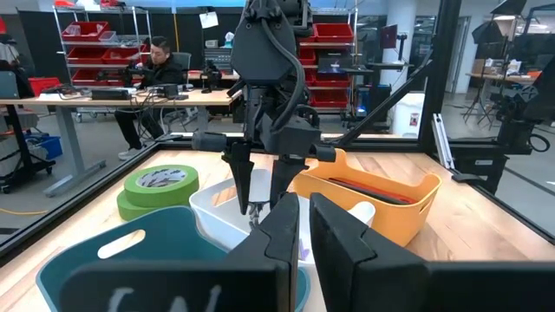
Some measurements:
(1) To center the gripper on the green tape roll at (160, 186), go left or right?
Solution: Left
(2) How far forward must the end effector still travel before its fingertips come level with the green tape roll at (160, 186)? [inches]
Solution: Around 12.2 in
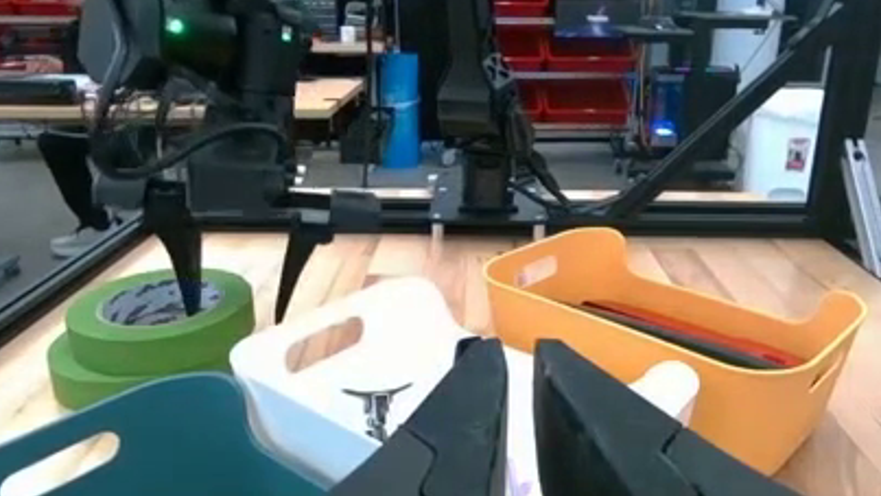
(3) To center the gripper on the green tape roll at (134, 333), go left or right?
Solution: Left
(4) How far forward must the end effector still travel before its fingertips come level with the green tape roll at (134, 333)? [inches]
Solution: Around 11.7 in
